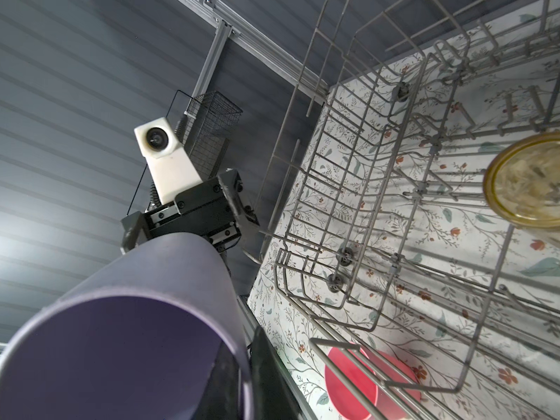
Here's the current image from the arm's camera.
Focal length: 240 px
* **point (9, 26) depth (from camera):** 44.2 cm
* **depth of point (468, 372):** 31.6 cm
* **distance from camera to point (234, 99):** 71.6 cm
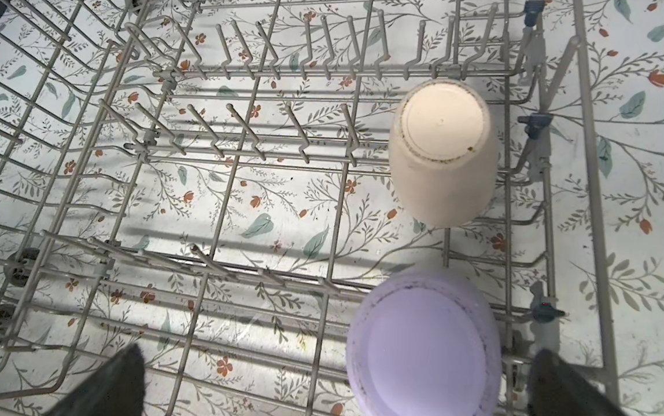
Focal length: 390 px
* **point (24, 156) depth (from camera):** 49.5 cm
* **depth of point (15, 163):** 44.9 cm
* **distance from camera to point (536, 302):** 23.8 cm
